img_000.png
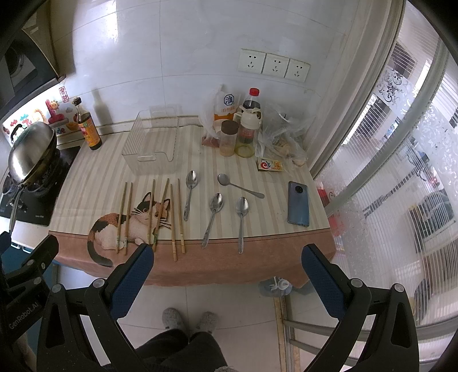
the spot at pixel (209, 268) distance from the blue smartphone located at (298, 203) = 12.9 inches
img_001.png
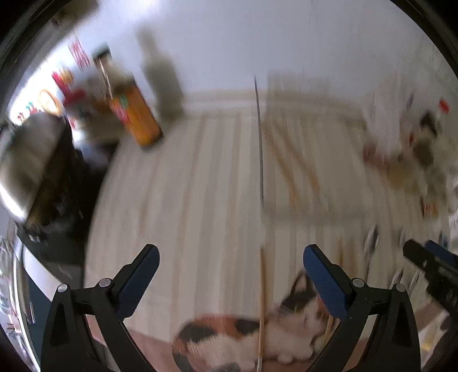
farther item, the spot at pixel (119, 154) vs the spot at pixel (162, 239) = the spot at pixel (119, 154)
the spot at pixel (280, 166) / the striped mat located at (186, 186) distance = 6.6 inches
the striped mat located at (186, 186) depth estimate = 11.8 inches
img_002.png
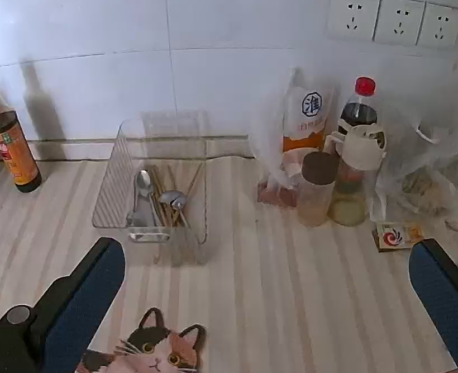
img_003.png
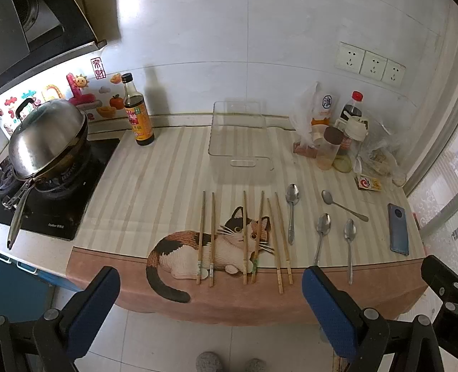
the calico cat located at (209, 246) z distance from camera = 17.6 inches
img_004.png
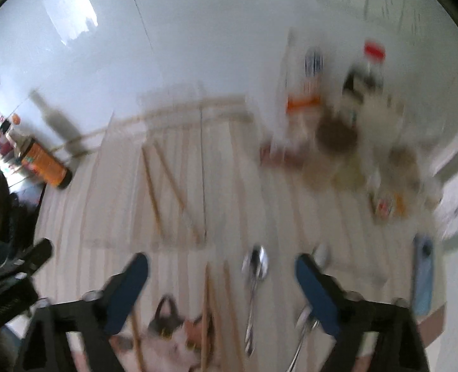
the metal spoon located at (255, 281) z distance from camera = 9.4 inches
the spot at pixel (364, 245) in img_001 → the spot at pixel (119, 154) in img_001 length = 21.5 inches
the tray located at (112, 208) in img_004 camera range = 12.5 inches
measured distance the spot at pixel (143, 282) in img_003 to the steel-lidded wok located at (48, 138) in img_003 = 17.7 inches
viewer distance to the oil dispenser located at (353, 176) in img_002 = 19.4 inches
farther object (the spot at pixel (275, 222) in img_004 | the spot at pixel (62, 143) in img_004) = the spot at pixel (62, 143) in img_004
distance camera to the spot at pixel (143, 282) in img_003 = 15.3 inches
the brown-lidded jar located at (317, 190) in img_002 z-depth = 19.7 inches
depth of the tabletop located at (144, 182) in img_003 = 22.0 inches
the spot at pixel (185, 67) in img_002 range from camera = 22.0 inches
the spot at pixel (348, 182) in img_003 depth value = 22.5 inches
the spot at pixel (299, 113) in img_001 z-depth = 13.2 inches
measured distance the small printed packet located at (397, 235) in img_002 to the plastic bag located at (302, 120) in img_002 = 9.9 inches
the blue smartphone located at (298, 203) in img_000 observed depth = 20.6 inches
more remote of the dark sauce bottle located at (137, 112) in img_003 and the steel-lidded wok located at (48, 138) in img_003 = the dark sauce bottle
